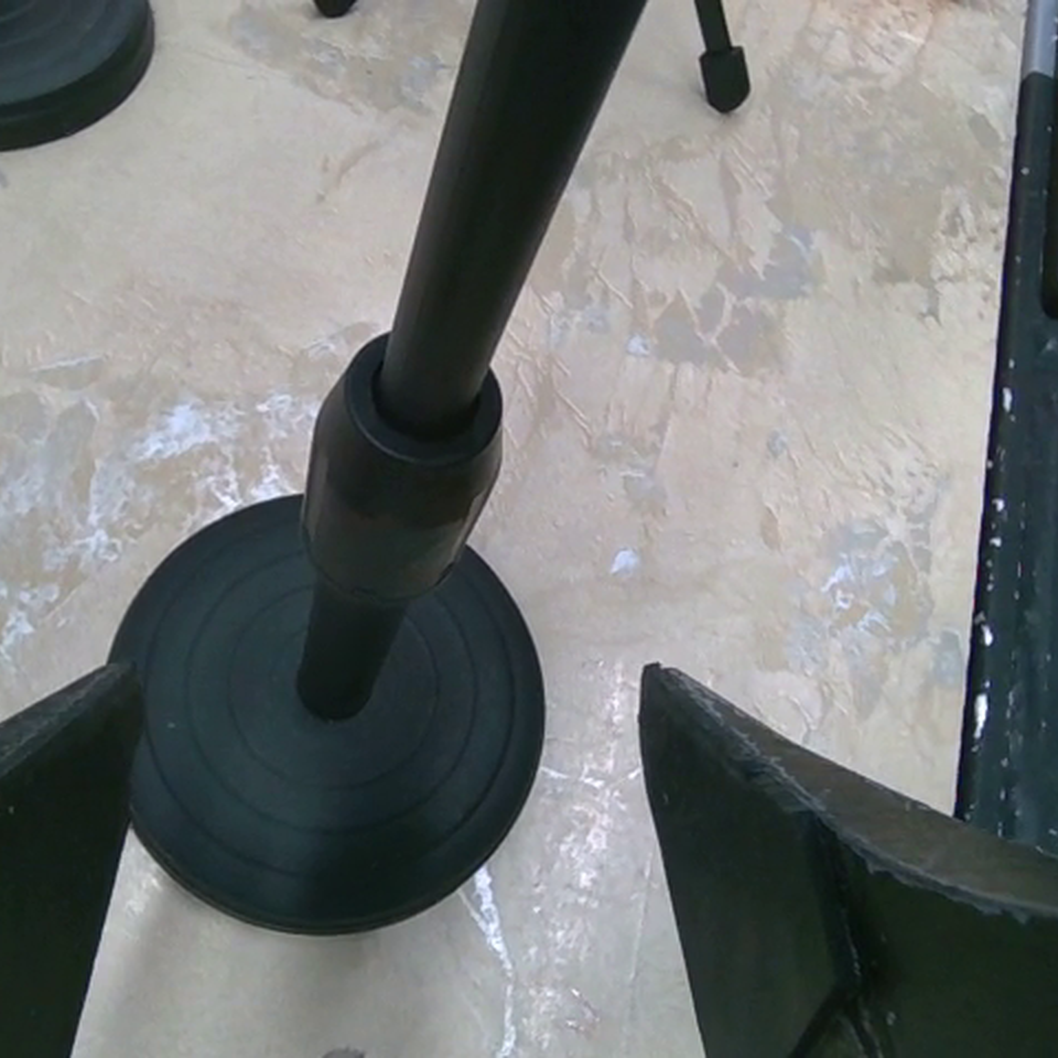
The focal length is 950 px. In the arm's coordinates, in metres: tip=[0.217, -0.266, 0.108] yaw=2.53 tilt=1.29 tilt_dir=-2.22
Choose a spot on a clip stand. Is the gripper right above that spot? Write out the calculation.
Clip stand: at (325, 640)
Going straight down, the gripper lands at: (354, 796)
Offset right in the image ~ -0.009 m
Offset up in the image ~ 0.022 m
Image right, in the arm's axes = (cos(yaw), sin(yaw)) = (cos(2.53), sin(2.53)) = (-0.819, 0.574)
Image up, in the arm's axes = (-sin(yaw), cos(yaw)) = (-0.574, -0.819)
Move = offset right * image right + offset up * image up = -0.009 * (-0.819, 0.574) + 0.022 * (-0.574, -0.819) = (-0.005, -0.023) m
New position = tip + move = (0.217, -0.266) + (-0.005, -0.023) = (0.212, -0.289) m
Length of the move = sqrt((-0.005)**2 + (-0.023)**2) = 0.024 m
Lined up (within 0.02 m)? 0.024 >= 0.02, so no
